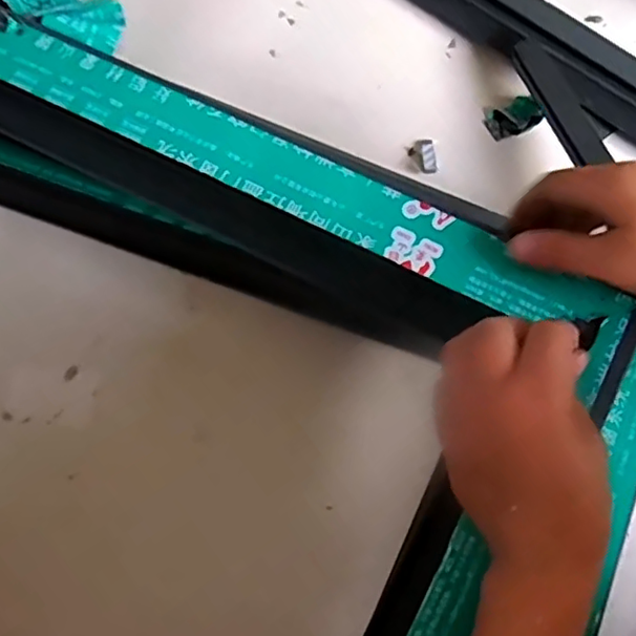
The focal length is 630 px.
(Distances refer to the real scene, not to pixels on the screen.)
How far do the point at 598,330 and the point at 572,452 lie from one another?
9.6 cm

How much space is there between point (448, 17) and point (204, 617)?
602 mm

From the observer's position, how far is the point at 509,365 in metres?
0.292

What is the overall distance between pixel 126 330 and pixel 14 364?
4.12 inches

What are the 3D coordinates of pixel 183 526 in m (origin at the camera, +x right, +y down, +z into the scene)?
(-0.112, 0.177, 0.543)

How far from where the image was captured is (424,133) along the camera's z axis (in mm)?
619

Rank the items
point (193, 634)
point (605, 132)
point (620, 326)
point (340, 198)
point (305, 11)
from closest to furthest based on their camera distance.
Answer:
point (620, 326) < point (340, 198) < point (193, 634) < point (605, 132) < point (305, 11)

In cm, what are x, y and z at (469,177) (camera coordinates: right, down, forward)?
(14.5, -13.3, 59.1)

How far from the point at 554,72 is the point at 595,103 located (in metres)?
0.059

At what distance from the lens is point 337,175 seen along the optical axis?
39.5 centimetres

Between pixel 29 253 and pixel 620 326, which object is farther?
pixel 29 253

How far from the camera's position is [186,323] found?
59.2 cm

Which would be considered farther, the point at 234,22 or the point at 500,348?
the point at 234,22

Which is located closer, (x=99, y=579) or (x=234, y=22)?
(x=99, y=579)

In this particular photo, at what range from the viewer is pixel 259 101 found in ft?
2.133

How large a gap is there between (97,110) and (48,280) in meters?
0.245

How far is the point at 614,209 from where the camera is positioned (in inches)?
12.01

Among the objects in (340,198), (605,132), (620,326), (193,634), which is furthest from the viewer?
(605,132)

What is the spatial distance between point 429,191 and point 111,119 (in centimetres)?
24.8

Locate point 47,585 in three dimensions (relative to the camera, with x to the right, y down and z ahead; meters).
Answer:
(-0.218, 0.219, 0.535)

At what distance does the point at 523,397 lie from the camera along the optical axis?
281 millimetres

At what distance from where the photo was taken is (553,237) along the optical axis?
0.328 metres

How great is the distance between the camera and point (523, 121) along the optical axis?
0.589 metres
